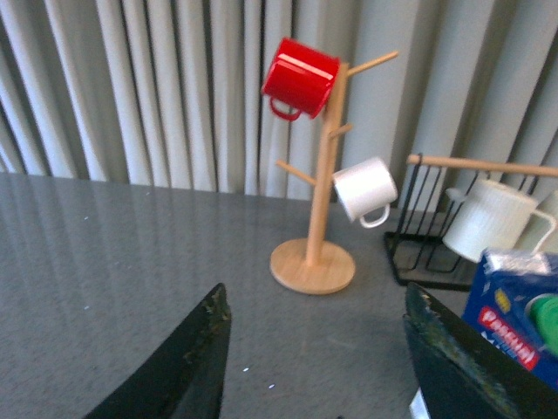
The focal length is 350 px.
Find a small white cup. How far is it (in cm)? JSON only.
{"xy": [366, 190], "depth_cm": 42.6}
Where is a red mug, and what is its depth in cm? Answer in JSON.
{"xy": [298, 77], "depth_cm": 35.1}
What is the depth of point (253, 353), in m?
0.38
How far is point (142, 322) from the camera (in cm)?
40.7
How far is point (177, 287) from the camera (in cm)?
46.5
